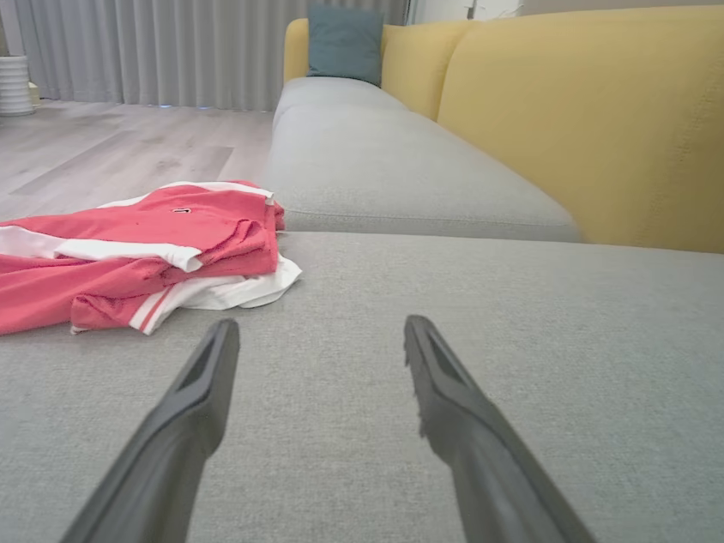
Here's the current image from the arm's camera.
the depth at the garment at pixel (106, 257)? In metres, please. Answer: approx. 0.311 m
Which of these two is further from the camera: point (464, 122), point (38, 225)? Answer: point (464, 122)
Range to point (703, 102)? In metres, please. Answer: approx. 0.622 m
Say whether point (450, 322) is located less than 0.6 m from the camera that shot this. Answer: yes
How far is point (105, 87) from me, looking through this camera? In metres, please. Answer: approx. 3.254 m
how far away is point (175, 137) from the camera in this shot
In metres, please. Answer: approx. 2.431 m
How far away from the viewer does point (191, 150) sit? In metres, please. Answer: approx. 2.183 m
